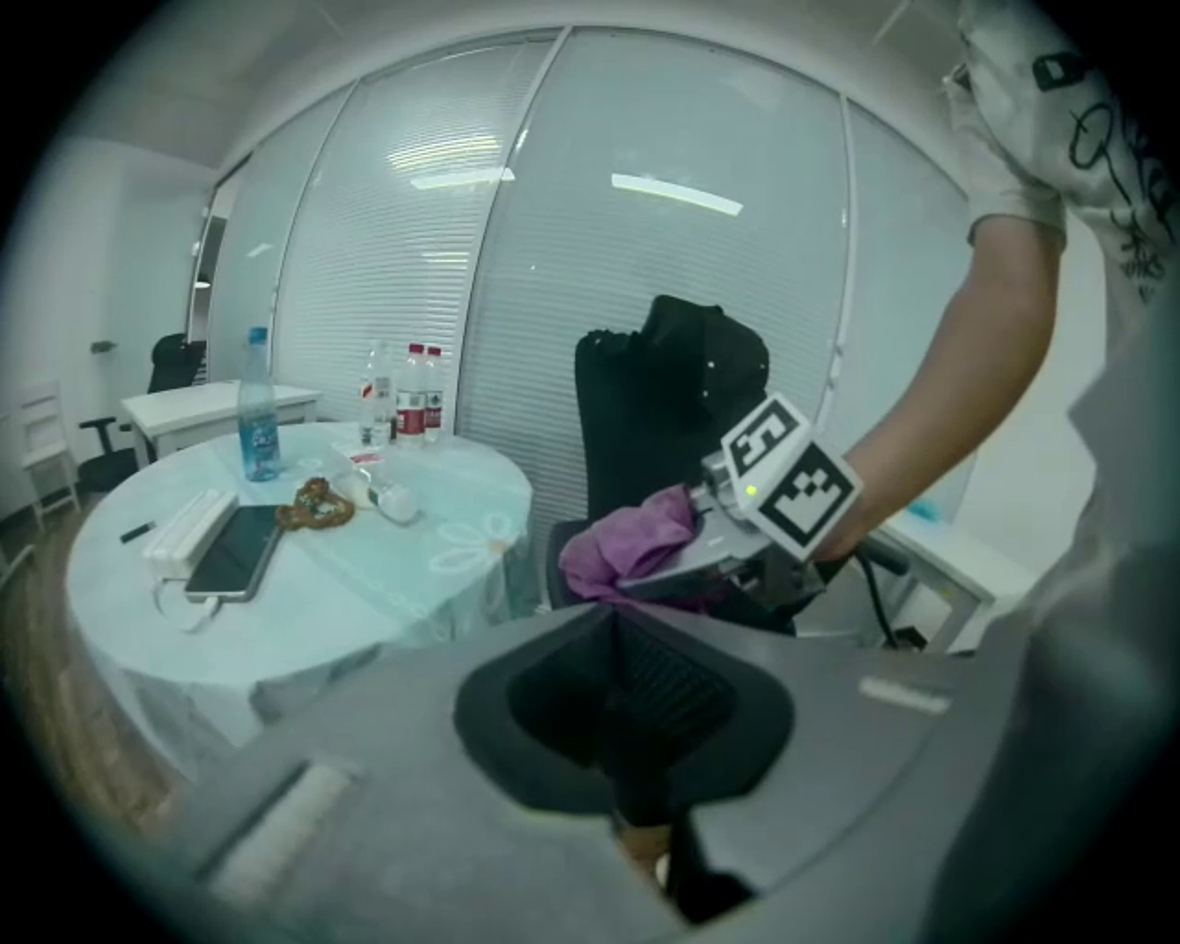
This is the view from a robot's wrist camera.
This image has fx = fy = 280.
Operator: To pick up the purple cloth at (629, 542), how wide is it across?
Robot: ~5.8cm.
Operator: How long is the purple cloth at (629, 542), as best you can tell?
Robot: ~12.5cm.
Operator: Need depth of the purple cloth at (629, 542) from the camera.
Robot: ~21.4cm.
